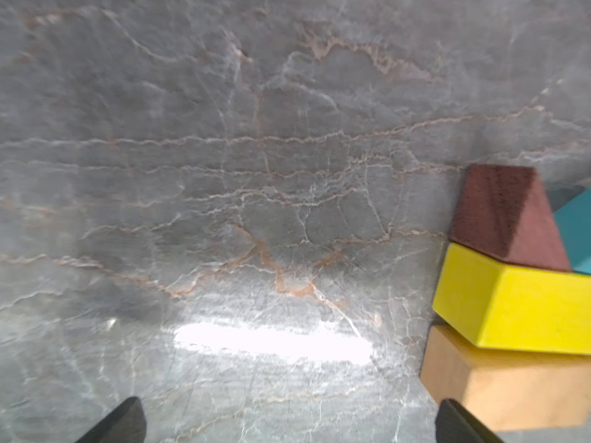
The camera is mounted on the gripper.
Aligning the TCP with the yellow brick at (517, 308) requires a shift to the right.
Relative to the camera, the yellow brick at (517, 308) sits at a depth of 103 mm.
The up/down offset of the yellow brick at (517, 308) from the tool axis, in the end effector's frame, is 23 mm up.
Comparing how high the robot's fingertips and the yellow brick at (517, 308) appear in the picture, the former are lower.
